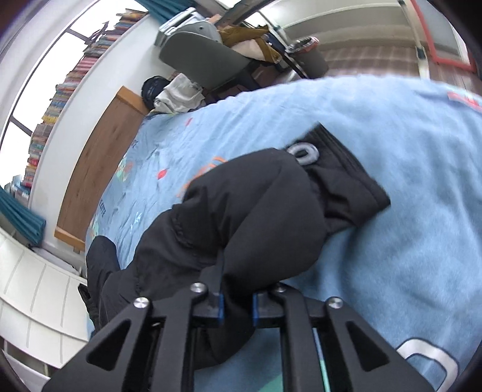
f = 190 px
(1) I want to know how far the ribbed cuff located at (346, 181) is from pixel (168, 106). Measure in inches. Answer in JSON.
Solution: {"value_in": 52.8}
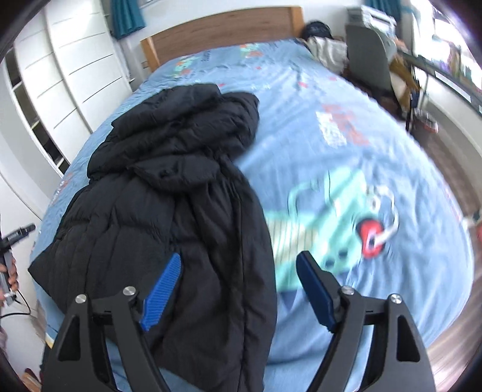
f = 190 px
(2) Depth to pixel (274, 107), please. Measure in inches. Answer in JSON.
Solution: {"value_in": 19.2}
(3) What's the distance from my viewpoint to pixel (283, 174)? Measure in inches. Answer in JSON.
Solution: {"value_in": 12.2}
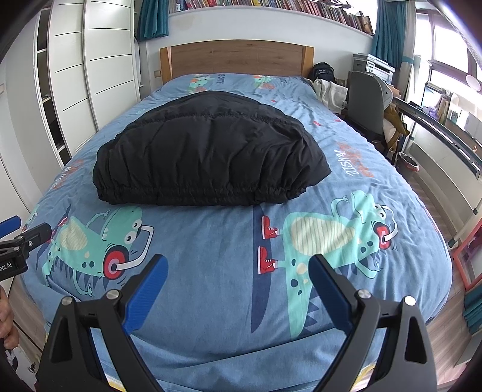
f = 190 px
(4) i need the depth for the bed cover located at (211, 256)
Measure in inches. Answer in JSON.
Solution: {"value_in": 11.5}
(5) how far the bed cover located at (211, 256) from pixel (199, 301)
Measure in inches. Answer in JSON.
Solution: {"value_in": 3.0}
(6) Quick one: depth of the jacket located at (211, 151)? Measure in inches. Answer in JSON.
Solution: {"value_in": 12.1}
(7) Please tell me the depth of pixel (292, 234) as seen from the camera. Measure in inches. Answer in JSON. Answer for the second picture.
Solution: {"value_in": 9.7}
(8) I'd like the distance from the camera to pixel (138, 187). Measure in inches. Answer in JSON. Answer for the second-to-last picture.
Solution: {"value_in": 10.9}
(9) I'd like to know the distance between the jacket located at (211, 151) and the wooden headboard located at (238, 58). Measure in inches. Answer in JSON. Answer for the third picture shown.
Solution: {"value_in": 68.9}
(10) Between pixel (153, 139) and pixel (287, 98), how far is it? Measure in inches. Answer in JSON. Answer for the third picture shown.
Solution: {"value_in": 44.3}
